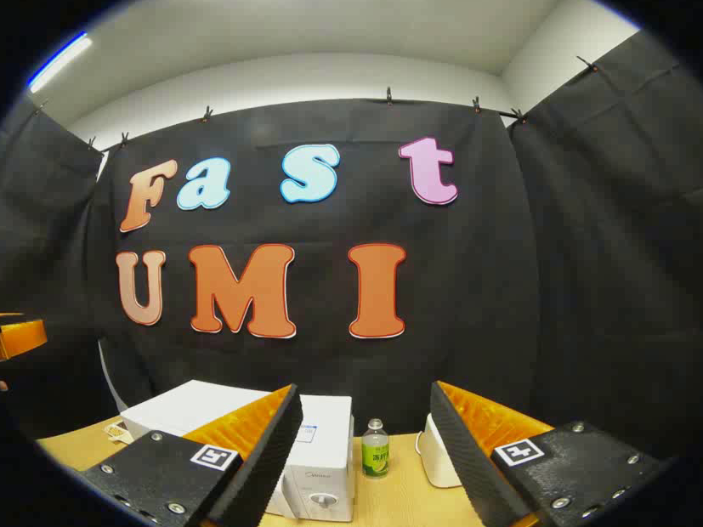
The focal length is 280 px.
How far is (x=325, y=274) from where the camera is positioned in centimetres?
75.7

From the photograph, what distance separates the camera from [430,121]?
84.9 centimetres

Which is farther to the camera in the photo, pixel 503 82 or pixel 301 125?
pixel 503 82

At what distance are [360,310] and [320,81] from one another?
45.35 inches

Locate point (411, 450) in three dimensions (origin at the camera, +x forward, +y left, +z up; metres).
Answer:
(0.557, -0.157, -0.574)

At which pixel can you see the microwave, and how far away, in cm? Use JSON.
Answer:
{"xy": [318, 456], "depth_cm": 29.3}

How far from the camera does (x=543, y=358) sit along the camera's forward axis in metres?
0.68

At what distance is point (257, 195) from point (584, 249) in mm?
1027

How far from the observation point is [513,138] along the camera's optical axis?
2.912ft

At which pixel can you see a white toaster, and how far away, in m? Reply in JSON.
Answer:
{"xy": [439, 456], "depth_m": 0.371}

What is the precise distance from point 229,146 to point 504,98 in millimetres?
1348

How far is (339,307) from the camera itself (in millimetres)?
744

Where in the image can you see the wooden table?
(403, 516)

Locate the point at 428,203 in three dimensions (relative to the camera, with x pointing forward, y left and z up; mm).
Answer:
(793, -236, 209)

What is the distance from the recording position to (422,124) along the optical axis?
2.775 ft

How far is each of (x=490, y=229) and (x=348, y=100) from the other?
0.74m

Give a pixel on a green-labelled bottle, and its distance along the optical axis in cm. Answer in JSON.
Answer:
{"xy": [375, 450], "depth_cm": 43.7}

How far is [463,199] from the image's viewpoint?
2.627 ft

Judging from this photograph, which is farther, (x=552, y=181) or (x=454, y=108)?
(x=454, y=108)

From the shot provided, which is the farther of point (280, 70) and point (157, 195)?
point (280, 70)

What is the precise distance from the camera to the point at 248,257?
762 millimetres
